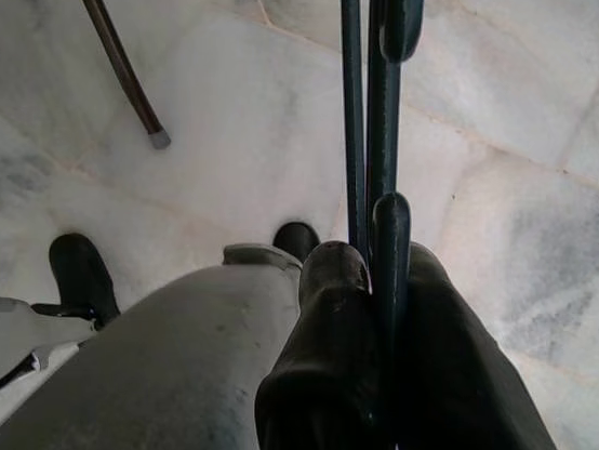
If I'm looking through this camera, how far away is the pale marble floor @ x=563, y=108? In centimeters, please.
59.1 cm

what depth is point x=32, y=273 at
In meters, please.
0.637 m

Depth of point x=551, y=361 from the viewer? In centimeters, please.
61.1 cm

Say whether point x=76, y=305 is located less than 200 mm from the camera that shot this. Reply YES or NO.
NO

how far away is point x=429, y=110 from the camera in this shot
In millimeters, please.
598 mm

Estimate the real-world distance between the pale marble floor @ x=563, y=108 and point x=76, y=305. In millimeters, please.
700 mm

